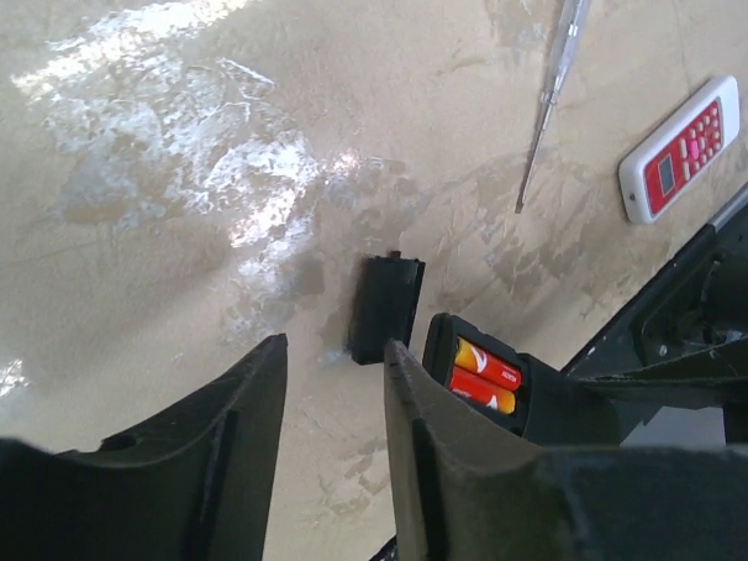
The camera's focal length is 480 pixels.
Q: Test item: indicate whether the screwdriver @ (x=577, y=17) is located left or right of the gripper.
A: right
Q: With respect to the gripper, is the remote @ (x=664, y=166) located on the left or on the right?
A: right
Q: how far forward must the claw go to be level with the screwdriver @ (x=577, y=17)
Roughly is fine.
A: 9 inches
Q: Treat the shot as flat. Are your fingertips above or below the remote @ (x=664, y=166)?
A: below
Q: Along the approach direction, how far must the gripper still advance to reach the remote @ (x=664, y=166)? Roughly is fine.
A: 8 inches
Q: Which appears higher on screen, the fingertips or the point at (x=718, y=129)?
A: the point at (x=718, y=129)
